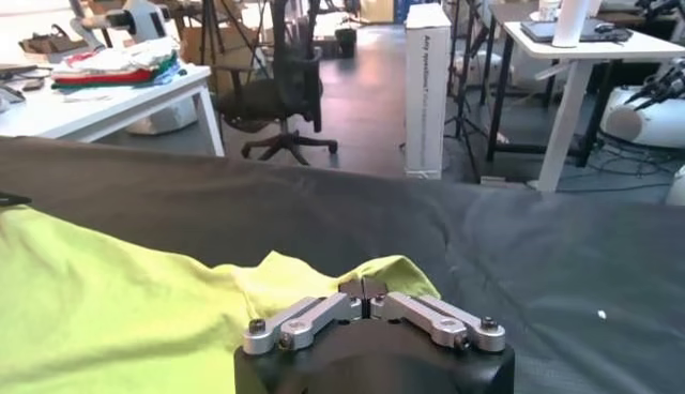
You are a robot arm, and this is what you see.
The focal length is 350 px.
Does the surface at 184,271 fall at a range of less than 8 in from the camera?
no
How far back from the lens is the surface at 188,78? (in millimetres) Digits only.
1047
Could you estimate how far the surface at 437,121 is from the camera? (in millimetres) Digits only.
1039
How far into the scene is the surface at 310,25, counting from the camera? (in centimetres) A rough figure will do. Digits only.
184
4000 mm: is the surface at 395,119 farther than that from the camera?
no
